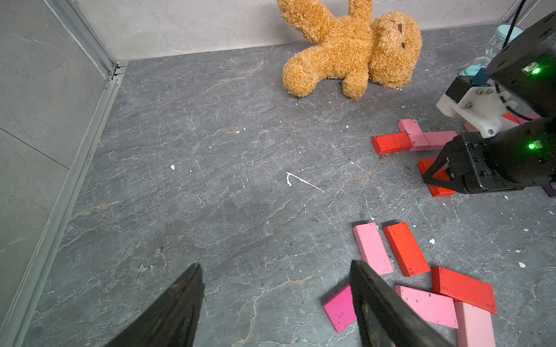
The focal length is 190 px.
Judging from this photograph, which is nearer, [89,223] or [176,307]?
[176,307]

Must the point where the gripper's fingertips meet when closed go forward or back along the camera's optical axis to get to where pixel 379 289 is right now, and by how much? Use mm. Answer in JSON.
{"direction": "back", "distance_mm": 24}

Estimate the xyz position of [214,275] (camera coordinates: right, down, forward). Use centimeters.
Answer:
(-8.3, 13.6, 25.7)

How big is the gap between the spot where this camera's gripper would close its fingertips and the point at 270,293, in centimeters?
18.3

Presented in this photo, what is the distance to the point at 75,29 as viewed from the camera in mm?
430

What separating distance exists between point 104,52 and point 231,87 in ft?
1.154

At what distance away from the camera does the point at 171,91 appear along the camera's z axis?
0.434m

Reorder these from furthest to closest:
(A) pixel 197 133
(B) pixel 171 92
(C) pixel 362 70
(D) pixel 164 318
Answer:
(B) pixel 171 92 → (C) pixel 362 70 → (A) pixel 197 133 → (D) pixel 164 318

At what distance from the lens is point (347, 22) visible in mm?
390

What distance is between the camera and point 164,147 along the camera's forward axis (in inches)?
14.11

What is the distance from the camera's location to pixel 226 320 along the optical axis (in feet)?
0.768

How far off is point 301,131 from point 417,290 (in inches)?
10.96

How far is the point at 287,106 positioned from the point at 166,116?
25.0cm

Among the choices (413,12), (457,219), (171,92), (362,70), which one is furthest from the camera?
(413,12)

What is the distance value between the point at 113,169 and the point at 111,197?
0.054 m

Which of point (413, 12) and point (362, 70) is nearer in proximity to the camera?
point (362, 70)

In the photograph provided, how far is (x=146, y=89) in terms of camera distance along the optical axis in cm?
43.9

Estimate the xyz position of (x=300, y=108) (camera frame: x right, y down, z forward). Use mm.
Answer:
(48, -113, 404)

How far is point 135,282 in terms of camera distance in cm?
25.3

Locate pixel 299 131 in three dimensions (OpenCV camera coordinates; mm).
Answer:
(43, -63, 375)

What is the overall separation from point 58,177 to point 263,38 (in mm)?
542

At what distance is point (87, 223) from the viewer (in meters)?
0.291

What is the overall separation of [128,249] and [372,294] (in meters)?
0.324

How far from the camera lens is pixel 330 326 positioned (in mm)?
230

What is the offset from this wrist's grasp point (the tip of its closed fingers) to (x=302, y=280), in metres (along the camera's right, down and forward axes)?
(0.033, 0.090, 0.158)

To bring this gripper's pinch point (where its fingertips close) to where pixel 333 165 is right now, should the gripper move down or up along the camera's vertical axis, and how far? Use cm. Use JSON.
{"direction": "up", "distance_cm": 5.1}

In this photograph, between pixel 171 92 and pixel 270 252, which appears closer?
pixel 270 252
